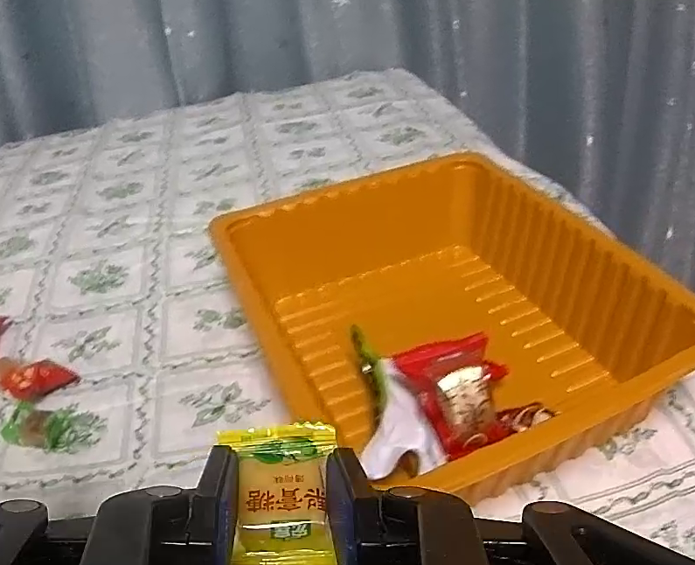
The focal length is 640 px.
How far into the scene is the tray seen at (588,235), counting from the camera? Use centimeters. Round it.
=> 38cm.
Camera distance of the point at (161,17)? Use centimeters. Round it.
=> 86cm.
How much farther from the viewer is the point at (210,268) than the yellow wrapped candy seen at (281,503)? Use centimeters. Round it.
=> 39cm.
